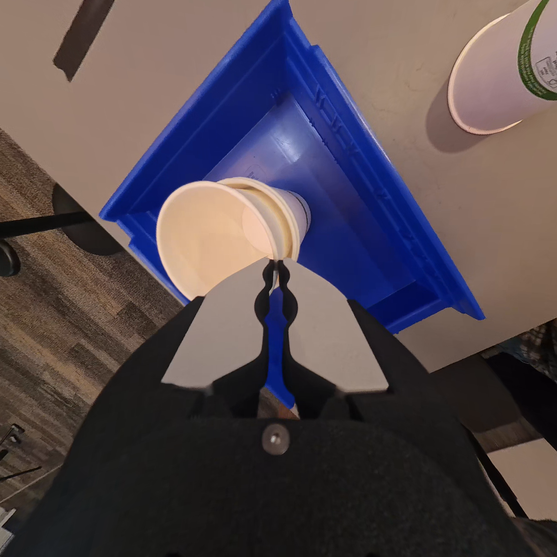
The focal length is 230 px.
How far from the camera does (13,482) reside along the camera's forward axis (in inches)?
91.50

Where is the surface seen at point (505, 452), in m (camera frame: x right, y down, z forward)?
(1.336, 1.021, 1.374)

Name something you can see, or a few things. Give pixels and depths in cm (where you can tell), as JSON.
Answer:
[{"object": "blue bin", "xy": [331, 168], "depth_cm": 26.0}, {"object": "green band", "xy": [529, 60]}, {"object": "white paper cup", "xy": [211, 238], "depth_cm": 16.4}, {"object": "dark strip", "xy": [79, 39], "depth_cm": 24.4}]

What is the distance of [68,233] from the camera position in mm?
1091

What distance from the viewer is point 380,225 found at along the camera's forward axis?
0.27m

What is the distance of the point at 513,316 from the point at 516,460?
176.1 centimetres

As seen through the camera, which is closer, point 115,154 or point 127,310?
point 115,154

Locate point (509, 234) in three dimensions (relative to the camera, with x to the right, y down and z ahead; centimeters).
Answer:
(26.2, -5.0, 26.5)

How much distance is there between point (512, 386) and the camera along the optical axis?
0.55m

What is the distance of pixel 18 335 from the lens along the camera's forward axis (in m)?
1.52

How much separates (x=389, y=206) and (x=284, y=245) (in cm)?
12.5

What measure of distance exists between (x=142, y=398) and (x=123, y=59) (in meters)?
0.35

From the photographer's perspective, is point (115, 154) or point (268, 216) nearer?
point (268, 216)

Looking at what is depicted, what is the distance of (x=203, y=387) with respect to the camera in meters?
0.06

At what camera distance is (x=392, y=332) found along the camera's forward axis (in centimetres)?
27.3

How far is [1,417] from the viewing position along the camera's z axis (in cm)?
192.2

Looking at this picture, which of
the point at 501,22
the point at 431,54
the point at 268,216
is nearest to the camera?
the point at 268,216

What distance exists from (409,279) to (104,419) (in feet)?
1.05
